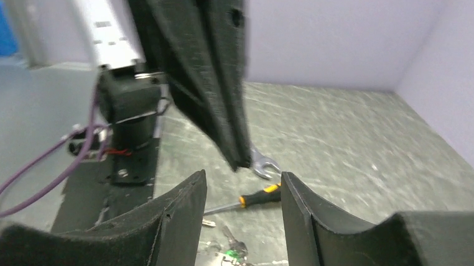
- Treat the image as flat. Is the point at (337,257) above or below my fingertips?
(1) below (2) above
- 1
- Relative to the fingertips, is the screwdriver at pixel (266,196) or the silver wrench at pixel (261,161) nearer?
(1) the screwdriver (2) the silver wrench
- 1
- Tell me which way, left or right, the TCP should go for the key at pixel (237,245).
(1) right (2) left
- 2
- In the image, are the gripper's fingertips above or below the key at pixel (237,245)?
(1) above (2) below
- 1
